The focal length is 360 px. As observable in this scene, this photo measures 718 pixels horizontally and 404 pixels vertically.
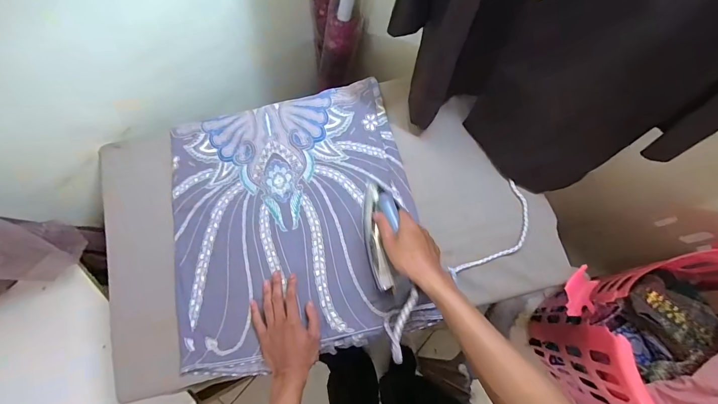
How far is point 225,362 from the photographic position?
0.571 metres

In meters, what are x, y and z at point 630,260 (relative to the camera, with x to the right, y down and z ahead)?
(0.714, 0.154, 0.934)

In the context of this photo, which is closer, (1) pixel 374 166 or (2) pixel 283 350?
(2) pixel 283 350

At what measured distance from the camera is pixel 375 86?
726 mm

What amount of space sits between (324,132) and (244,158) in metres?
0.163

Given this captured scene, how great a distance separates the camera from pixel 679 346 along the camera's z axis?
2.044 ft

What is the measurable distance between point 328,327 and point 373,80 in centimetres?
48.9

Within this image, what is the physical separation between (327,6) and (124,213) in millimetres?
643

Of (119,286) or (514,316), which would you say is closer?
(119,286)

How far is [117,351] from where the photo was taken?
614mm

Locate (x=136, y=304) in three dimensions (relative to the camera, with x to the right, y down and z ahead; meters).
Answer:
(-0.412, 0.190, 0.657)

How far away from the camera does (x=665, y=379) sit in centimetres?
60.6

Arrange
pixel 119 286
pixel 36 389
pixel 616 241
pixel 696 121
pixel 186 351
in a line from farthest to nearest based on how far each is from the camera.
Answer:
pixel 616 241 → pixel 36 389 → pixel 119 286 → pixel 186 351 → pixel 696 121

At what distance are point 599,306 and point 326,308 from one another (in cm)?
50.5

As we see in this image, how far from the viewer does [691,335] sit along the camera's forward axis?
2.075 ft

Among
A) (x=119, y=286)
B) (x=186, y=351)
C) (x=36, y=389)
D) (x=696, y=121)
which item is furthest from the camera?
(x=36, y=389)

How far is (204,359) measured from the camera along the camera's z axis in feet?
1.882

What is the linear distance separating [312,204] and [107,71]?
428mm

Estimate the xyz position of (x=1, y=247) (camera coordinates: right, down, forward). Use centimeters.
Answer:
(-58.6, 7.5, 58.2)

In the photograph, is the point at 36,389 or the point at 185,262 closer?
the point at 185,262

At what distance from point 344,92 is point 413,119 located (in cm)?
15.7

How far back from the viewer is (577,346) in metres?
0.695

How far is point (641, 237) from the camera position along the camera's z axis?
88.3 centimetres
